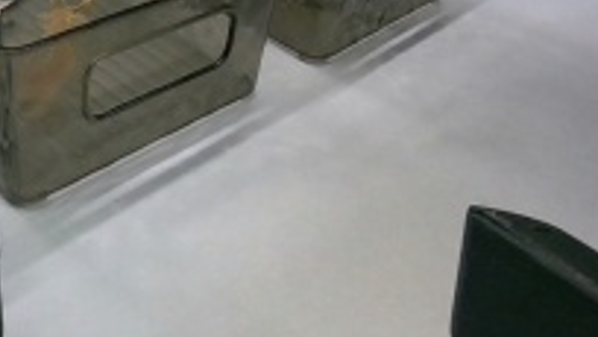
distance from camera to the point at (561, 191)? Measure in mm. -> 335 millimeters
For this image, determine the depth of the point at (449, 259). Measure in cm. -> 28.3 centimeters
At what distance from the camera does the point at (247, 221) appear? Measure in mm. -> 273 millimeters
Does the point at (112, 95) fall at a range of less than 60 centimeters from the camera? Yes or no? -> Yes
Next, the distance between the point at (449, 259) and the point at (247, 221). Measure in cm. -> 8.7 centimeters
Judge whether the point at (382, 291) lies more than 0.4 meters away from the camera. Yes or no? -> No
